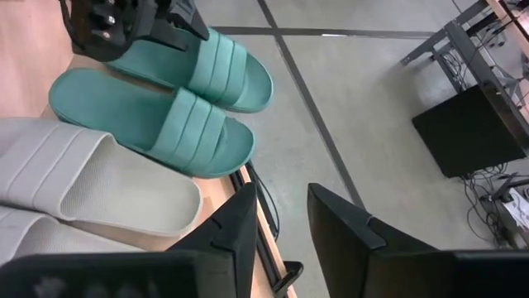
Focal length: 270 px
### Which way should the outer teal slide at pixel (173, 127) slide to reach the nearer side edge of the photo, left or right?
Left.

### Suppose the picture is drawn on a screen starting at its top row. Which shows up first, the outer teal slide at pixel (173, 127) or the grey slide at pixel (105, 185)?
The outer teal slide.

